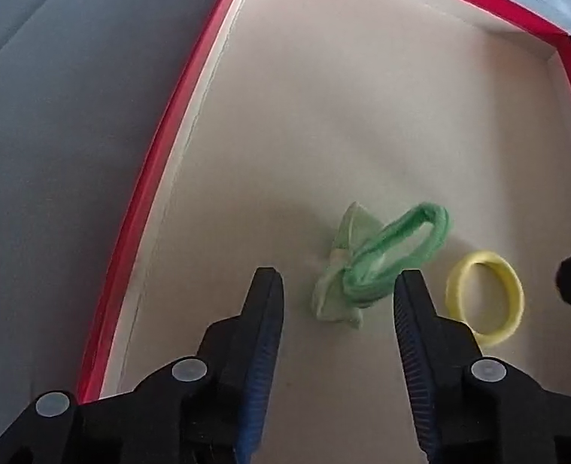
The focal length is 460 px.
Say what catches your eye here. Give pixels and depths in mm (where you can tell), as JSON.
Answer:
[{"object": "pale bow", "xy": [381, 262], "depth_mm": 148}, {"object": "yellow hair ring", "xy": [486, 294]}]

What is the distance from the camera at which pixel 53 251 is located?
131mm

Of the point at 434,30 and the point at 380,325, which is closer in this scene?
the point at 380,325

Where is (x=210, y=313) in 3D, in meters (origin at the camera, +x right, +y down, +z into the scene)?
(-0.023, 0.025, 0.141)

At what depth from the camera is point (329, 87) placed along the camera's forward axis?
0.195 meters

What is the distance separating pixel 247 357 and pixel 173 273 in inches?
2.46

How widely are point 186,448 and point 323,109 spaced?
0.498 feet

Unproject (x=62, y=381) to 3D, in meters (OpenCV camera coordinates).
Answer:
(-0.065, 0.045, 0.118)

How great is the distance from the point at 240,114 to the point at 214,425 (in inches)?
5.07

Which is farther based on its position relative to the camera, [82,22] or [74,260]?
[82,22]

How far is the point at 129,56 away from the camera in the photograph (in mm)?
167

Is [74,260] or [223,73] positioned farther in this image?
[223,73]

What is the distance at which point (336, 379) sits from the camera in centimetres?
14.3

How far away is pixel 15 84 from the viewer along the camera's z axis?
14.5 centimetres

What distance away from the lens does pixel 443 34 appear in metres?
0.238

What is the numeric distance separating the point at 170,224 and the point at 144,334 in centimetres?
3.8

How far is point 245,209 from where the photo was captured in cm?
16.0

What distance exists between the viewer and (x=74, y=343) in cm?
12.4
